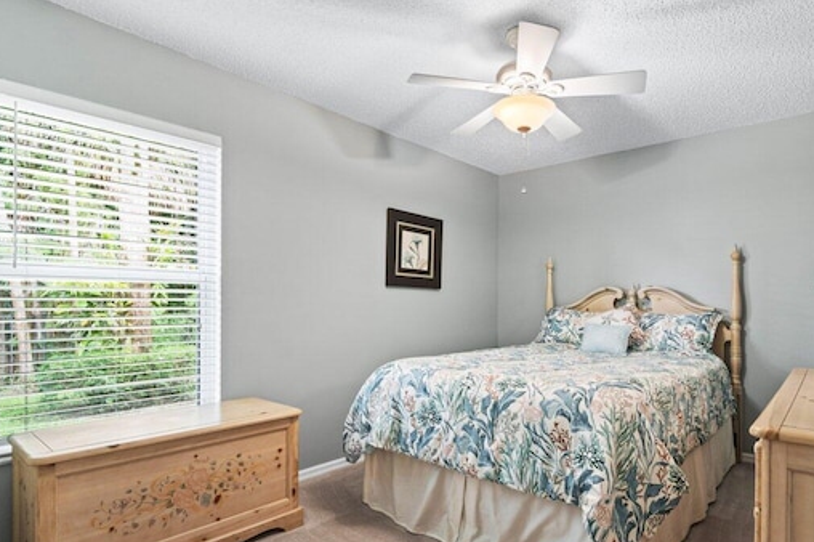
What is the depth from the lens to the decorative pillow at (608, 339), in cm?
350.4
